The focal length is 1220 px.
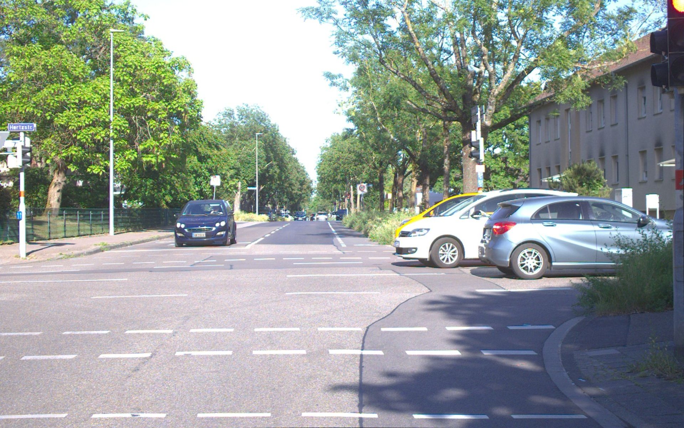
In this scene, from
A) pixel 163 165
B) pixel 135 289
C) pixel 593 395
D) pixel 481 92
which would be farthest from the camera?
pixel 163 165

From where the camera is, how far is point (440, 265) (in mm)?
25220

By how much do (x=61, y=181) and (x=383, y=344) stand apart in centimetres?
5759

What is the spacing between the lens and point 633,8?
41.1m

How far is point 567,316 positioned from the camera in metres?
14.7

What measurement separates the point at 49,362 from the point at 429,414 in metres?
4.17

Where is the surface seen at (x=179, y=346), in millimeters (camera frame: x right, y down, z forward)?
(-1586, 1345, 12089)

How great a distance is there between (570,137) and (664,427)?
5958 cm

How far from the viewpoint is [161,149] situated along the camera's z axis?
53.9 meters

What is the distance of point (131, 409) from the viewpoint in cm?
853

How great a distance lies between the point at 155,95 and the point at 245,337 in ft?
137

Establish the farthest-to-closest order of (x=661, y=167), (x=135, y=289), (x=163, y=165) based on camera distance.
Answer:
(x=163, y=165), (x=661, y=167), (x=135, y=289)

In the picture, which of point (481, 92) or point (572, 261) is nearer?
point (572, 261)

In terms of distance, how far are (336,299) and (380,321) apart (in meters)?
3.23

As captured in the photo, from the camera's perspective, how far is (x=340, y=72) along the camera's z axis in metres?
56.9

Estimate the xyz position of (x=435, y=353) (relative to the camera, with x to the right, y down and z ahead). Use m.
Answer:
(0.90, 1.35, 11.54)

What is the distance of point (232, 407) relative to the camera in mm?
8646

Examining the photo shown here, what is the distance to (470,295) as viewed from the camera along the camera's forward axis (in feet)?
59.5

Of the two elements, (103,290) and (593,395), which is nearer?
(593,395)

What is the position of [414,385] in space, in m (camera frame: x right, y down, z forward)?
(0.59, 1.38, 9.63)

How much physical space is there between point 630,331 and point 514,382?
3216 millimetres

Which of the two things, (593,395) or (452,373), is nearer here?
(593,395)

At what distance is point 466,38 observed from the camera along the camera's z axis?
3950 centimetres
